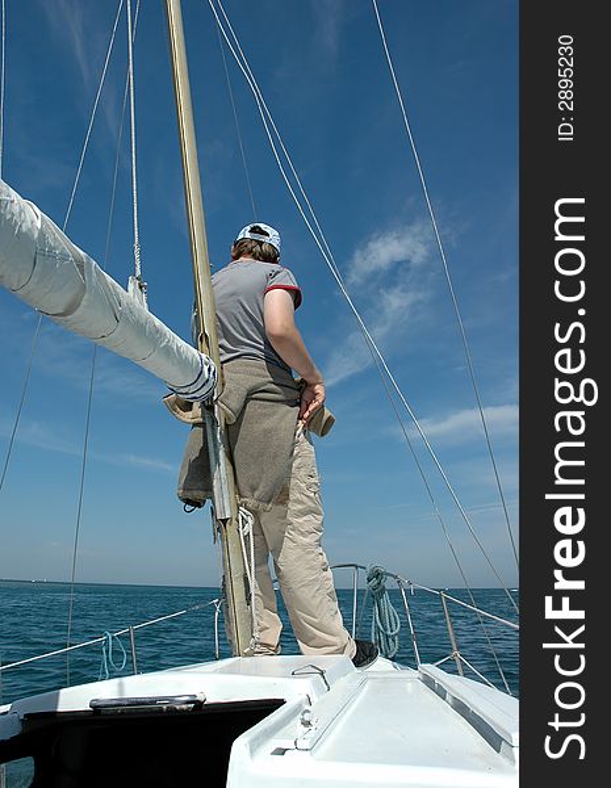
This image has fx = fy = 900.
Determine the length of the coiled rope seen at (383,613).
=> 0.43 m
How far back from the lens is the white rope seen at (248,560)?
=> 2.97 m
